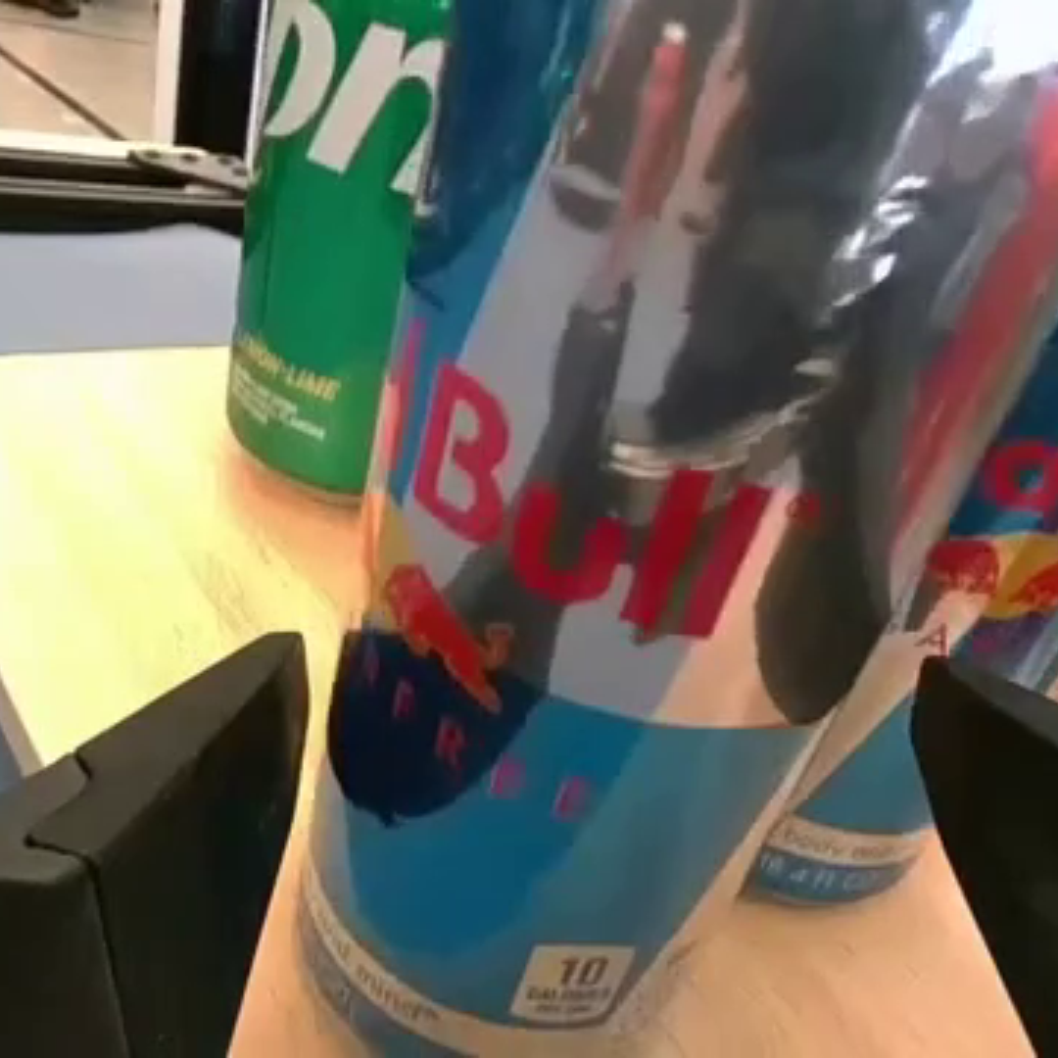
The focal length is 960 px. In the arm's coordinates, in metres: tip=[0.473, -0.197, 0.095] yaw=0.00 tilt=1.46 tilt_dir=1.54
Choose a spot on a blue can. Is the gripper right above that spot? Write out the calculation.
Blue can: pixel (733, 180)
Going straight down, the gripper lands: below the picture
Error right in the picture ≈ -0.010 m
Error up in the picture ≈ -0.020 m (measured in the arm's xy plane; from this camera angle, the point appears above the landing spot)
Picture right, in the arm's axes = (cos(yaw), sin(yaw)) = (cos(0.00), sin(0.00)) = (1.000, 0.000)
Picture up, in the arm's axes = (-sin(yaw), cos(yaw)) = (0.000, 1.000)
Move = error right × picture right + error up × picture up = -0.010 × (1.000, 0.000) + (-0.020) × (0.000, 1.000) = (-0.010, -0.020) m
Target = tip + move = (0.473, -0.197) + (-0.010, -0.020) = (0.463, -0.217) m
Distance to move = √((-0.010)² + (-0.020)²) = 0.022 m
Lined up (within 0.02 m)? 0.022 ≥ 0.02, so no
